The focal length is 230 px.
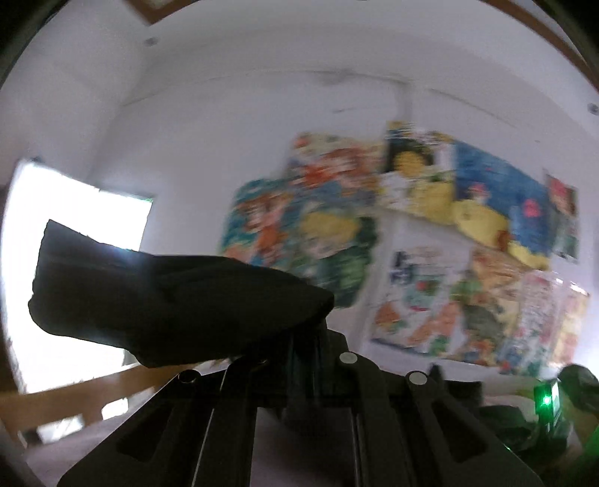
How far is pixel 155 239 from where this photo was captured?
872 millimetres

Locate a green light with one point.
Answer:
[547,399]

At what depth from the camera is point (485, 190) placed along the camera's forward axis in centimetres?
57.0

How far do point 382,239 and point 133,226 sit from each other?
1.111 meters

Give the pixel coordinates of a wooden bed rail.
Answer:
(56, 405)

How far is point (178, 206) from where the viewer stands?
2.799 feet

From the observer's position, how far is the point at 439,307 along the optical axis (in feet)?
1.921

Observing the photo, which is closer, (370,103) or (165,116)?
(370,103)

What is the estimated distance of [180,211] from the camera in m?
0.847

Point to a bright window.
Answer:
(62,198)

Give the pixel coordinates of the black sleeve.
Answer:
(169,300)

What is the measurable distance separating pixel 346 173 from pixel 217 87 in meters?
0.868

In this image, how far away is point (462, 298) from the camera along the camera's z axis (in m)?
0.570

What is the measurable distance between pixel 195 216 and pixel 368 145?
0.691 m

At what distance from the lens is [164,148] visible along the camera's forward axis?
926mm

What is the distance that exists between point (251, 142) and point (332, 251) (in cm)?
52.3

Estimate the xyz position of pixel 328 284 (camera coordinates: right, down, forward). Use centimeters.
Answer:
(8.6, 9.7, 67.3)

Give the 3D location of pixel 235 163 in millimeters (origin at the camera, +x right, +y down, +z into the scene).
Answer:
(-243, -340, 806)

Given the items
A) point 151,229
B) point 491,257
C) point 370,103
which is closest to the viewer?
point 491,257

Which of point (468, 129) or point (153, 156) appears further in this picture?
point (153, 156)

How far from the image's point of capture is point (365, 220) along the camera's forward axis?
26.33 inches
